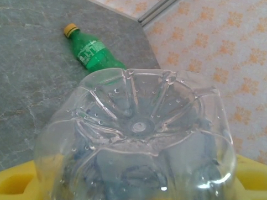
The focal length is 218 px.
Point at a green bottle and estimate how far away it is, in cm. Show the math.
Location: (92, 52)
Edge pixels: (80, 63), (101, 42)
Span in the image = sqrt((101 - 80)^2 + (63 - 42)^2) = 30 px
Actual span ≈ 6.1 cm
Depth = focal length * actual span / span in the image = 218 * 6.1 / 30 = 44.3 cm
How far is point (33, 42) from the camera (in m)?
0.402
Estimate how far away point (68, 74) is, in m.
0.430
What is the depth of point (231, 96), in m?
0.695
